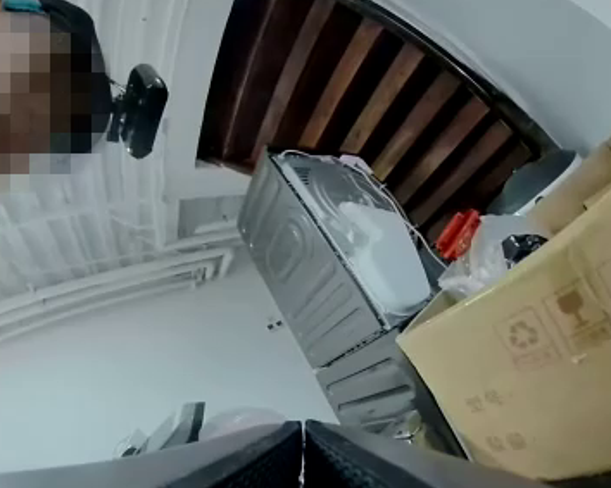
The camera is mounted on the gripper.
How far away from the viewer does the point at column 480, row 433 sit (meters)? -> It's about 0.260 m away.
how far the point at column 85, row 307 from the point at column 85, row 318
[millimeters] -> ~167 mm
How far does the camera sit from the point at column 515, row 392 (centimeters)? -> I'd estimate 22.2 cm.
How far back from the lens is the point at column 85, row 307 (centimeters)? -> About 183.6 cm.
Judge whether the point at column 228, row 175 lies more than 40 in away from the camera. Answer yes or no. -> Yes.
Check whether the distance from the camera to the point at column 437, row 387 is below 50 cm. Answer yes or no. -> Yes.
